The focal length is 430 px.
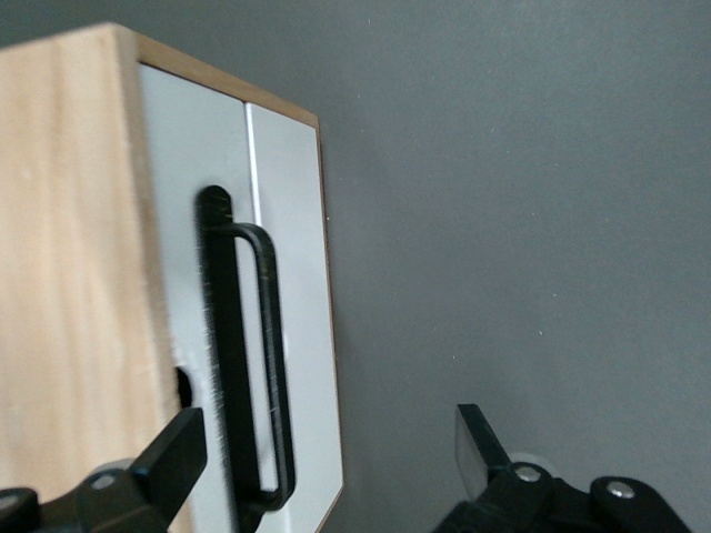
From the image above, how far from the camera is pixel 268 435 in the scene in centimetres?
26.1

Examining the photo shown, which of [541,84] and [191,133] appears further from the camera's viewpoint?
[541,84]

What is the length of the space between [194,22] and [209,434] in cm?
36.9

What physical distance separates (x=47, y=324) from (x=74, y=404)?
4.2 cm

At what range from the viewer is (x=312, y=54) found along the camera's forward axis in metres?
0.367

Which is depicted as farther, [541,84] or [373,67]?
[373,67]

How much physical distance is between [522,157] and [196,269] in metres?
0.250

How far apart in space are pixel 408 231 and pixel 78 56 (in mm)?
250

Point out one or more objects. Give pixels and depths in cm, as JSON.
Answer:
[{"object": "black bar handle", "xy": [276, 366], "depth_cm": 23.2}]

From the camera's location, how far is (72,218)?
0.194m

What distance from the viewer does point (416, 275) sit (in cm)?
36.7

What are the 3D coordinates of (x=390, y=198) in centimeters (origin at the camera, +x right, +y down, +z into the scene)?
(2.7, -6.2, 36.4)

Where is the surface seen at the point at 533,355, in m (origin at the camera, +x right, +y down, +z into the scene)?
(0.141, 0.068, 0.347)

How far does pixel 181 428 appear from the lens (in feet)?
0.443

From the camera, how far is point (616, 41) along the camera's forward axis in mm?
298

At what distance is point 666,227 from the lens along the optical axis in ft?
1.000

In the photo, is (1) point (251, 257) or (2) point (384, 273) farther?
(2) point (384, 273)

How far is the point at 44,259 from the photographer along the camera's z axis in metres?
0.203
